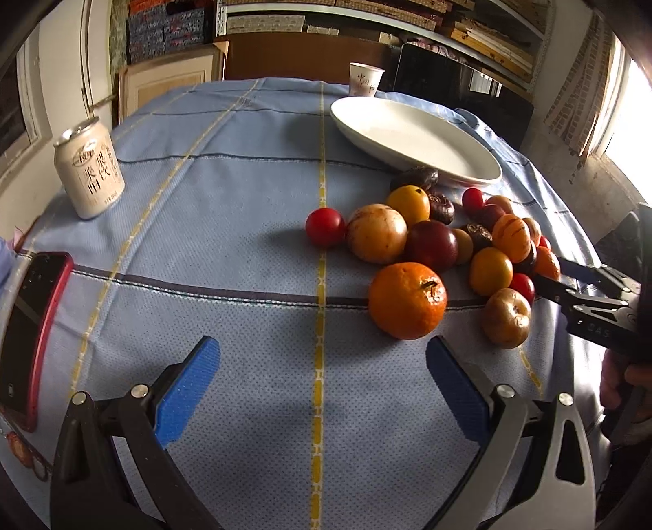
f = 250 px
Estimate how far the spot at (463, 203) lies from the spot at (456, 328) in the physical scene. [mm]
Approximately 154 millimetres.
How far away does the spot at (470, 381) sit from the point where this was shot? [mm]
Approximately 68 millimetres.
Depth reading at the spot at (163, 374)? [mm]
Approximately 72 millimetres.
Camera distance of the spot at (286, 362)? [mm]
Approximately 126 millimetres.
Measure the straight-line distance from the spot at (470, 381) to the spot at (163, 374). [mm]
Approximately 109 millimetres.
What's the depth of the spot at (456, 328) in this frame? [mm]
Approximately 151 millimetres.
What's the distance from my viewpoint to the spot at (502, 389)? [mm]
Approximately 60 millimetres.
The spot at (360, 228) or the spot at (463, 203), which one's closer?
The spot at (360, 228).
